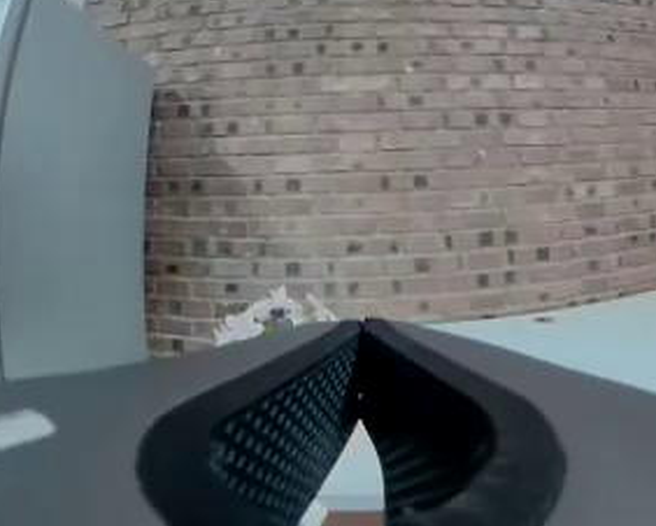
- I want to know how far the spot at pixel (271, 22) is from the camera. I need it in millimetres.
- 894 millimetres
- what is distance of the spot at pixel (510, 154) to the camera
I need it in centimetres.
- 89.6 centimetres
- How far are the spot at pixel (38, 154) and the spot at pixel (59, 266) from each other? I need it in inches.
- 8.7 inches
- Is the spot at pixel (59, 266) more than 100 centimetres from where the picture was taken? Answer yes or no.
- no
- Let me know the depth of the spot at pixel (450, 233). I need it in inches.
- 37.2 inches
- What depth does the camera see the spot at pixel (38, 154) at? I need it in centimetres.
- 53.6 centimetres
